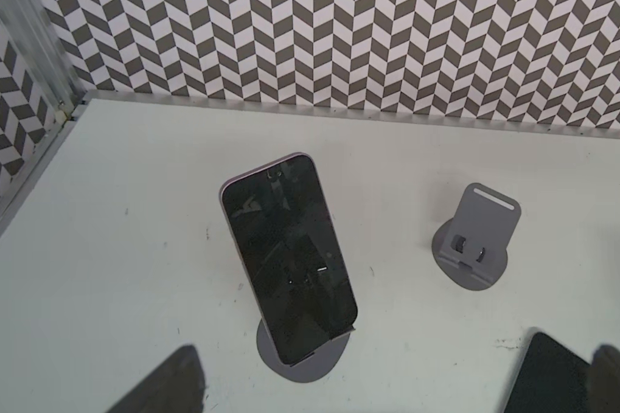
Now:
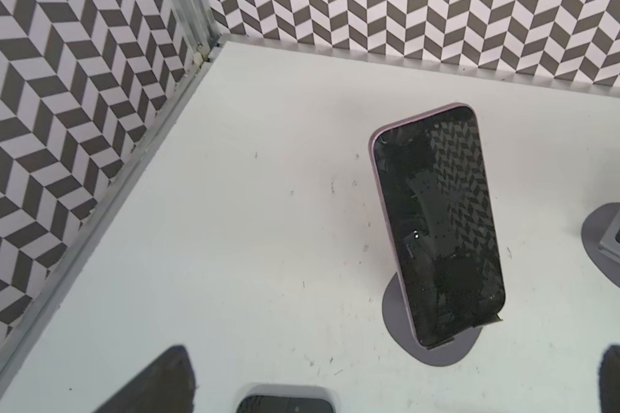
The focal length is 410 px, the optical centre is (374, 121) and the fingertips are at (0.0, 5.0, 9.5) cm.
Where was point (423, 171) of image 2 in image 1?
[271, 215]
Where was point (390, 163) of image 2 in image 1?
[240, 210]
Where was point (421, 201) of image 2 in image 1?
[272, 239]
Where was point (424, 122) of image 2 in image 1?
[266, 173]
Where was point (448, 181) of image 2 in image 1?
[295, 221]
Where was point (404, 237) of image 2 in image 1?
[260, 272]
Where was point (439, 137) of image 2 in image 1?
[284, 184]
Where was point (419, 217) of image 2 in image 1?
[271, 253]
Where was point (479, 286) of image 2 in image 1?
[333, 304]
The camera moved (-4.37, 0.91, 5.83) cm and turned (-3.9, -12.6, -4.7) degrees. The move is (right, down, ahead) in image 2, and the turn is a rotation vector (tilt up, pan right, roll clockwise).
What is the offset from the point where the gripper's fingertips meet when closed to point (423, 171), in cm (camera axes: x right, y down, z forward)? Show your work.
In image 1: (271, 215)
Lens distortion: small
Corrected for the turn = (271, 215) rotated by (3.9, 12.6, 4.7) degrees = (358, 179)
Shift in x = 358 − 423 = -65 px
Pixels from centre = 358 − 374 = -16 px
Depth = (focal length × move right − pixels from centre × move ahead) ÷ shift = (410 × (-4.37) − (-16) × 5.83) ÷ (-65) = (-1791.7 − (-93.28)) ÷ (-65) = -1698.42 ÷ (-65) = 26.1 cm
Right of the camera ≈ 3.1 cm
Down from the camera ≈ 3.0 cm
From the fingertips = (right, down, depth) − fingertips = (3.1, 3.0, 26.1) − (0.0, 5.0, 9.5) = (3.1, -2.0, 16.6) cm
Between the fingers? no
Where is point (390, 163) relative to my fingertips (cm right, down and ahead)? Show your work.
In image 1: (240, 210)
Lens distortion: small
Corrected for the turn = (240, 210) rotated by (3.9, 12.6, 4.7) degrees = (330, 171)
Shift in x = 330 − 390 = -60 px
Pixels from centre = 330 − 374 = -44 px
Depth = (focal length × move right − pixels from centre × move ahead) ÷ shift = (410 × (-4.37) − (-44) × 5.83) ÷ (-60) = (-1791.7 − (-256.52)) ÷ (-60) = -1535.18 ÷ (-60) = 25.6 cm
Right of the camera ≈ 1.0 cm
Down from the camera ≈ 2.4 cm
From the fingertips = (right, down, depth) − fingertips = (1.0, 2.4, 25.6) − (0.0, 5.0, 9.5) = (1.0, -2.6, 16.1) cm
Between the fingers? no
